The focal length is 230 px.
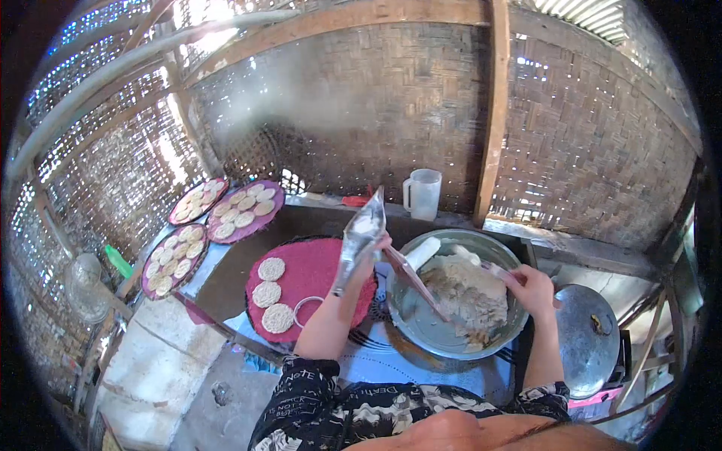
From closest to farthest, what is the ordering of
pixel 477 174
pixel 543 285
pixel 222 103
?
pixel 543 285 → pixel 477 174 → pixel 222 103

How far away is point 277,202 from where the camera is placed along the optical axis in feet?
2.62

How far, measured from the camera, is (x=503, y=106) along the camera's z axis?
0.46 meters

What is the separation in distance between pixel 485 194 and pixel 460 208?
0.537 feet

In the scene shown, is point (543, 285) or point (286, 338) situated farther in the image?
point (286, 338)

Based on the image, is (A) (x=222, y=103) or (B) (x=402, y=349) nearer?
(B) (x=402, y=349)

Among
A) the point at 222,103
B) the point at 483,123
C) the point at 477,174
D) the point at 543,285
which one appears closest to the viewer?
the point at 543,285

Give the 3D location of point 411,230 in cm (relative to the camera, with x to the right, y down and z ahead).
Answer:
(19.3, 1.5, 87.7)

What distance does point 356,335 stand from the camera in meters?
0.66

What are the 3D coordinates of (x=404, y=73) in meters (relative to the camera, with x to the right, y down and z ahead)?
(0.128, -0.457, 0.569)

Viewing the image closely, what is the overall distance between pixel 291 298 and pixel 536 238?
0.88 m

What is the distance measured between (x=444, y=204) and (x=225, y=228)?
0.82m

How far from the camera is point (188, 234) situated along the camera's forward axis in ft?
2.40

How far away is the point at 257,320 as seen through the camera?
1.626 feet

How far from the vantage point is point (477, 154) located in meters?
0.68

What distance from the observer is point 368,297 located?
1.655ft

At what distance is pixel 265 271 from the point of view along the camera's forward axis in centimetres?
60.2

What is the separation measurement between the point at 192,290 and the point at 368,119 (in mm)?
803

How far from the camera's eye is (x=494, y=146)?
0.56 meters

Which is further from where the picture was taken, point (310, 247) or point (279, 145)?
point (279, 145)

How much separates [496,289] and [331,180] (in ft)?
2.58

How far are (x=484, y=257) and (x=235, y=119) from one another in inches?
48.63

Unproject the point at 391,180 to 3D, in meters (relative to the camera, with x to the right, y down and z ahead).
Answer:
(0.121, -0.182, 0.901)
